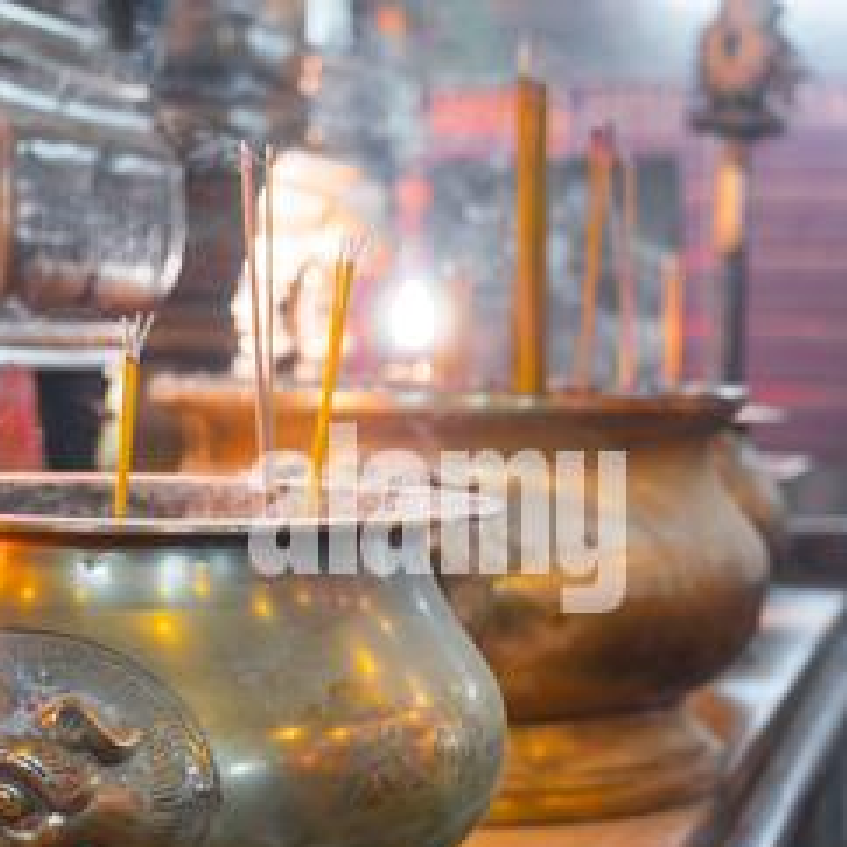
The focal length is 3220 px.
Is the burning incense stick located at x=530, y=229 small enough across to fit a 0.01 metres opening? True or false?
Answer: False.
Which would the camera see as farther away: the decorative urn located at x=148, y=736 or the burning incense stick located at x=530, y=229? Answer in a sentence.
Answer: My answer is the burning incense stick.
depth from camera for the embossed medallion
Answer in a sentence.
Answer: The depth is 1.73 metres.
